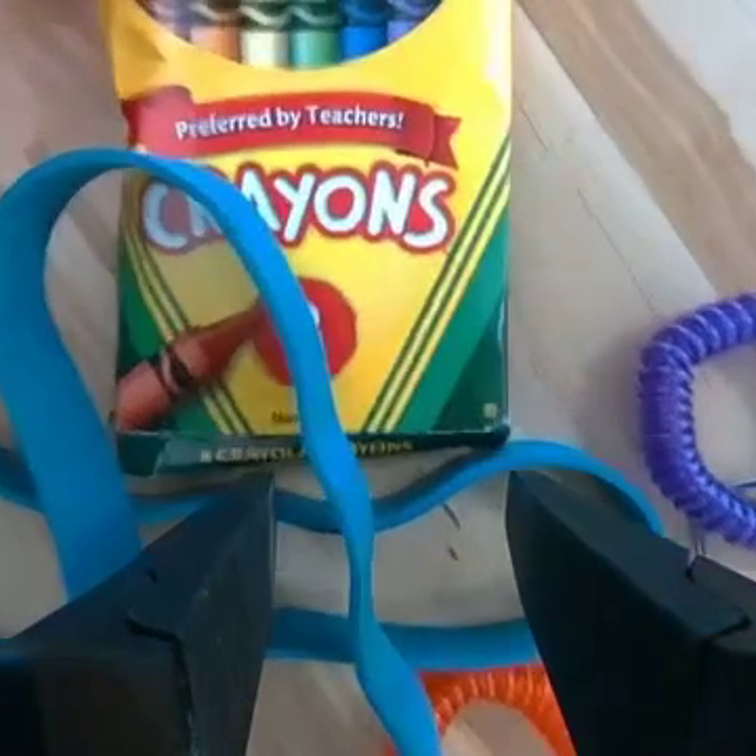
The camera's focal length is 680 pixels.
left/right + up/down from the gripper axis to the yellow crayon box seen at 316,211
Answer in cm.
You'd move 1.4cm left and 4.2cm up.
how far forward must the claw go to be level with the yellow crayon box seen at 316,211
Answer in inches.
0.7in more.
